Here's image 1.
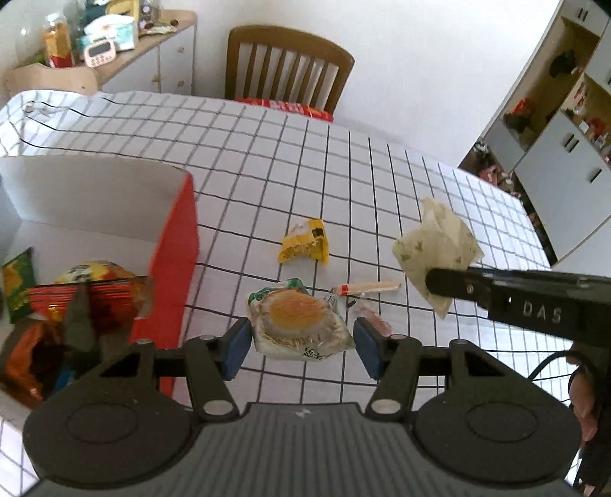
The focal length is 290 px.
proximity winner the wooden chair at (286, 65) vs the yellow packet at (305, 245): The yellow packet.
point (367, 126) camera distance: 110.4cm.
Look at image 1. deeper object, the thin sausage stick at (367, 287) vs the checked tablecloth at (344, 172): The checked tablecloth.
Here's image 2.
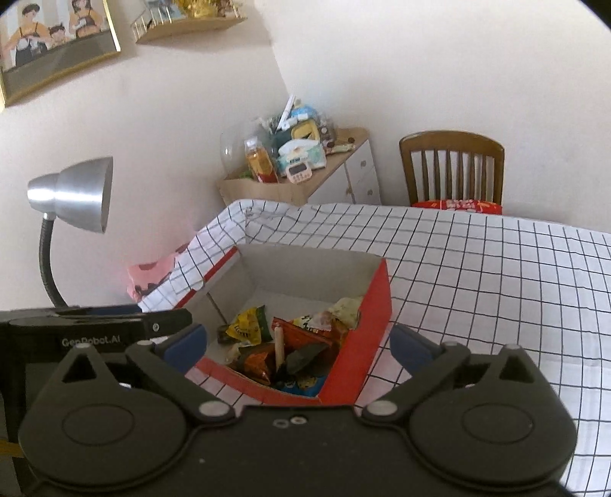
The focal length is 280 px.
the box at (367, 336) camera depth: 32.8cm.
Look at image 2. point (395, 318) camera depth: 40.6cm.
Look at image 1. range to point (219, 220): 31.6cm.
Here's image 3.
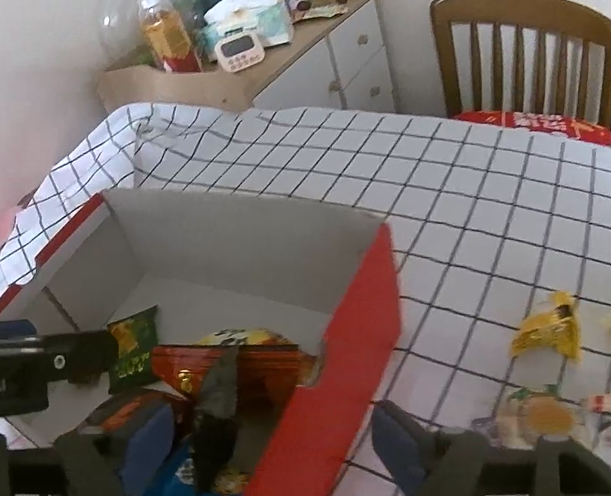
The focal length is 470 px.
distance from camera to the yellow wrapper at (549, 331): 28.4cm.
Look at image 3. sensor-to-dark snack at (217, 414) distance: 23.0cm.
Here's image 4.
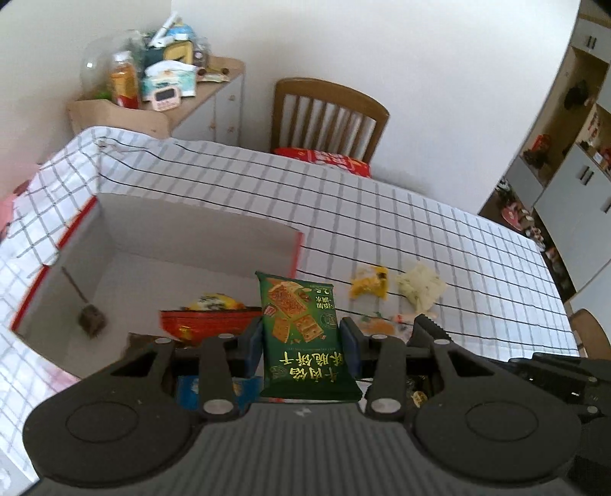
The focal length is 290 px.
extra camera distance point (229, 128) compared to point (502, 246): 45.2cm.
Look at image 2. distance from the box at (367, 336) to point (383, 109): 105.2cm.
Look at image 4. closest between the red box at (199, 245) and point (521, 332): The red box at (199, 245).
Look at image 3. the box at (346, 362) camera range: 25.7cm.
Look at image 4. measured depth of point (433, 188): 125.4cm.
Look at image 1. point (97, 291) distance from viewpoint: 16.1cm.
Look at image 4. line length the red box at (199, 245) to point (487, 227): 62.1cm.
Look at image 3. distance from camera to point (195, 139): 63.9cm.
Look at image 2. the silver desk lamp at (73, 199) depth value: 33.6cm.
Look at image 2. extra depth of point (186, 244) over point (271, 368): 52.6cm.
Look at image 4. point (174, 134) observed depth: 58.8cm.
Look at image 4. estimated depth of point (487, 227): 58.0cm.
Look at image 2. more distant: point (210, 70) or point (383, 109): Point (383, 109).
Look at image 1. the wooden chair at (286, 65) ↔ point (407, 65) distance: 45.2cm.
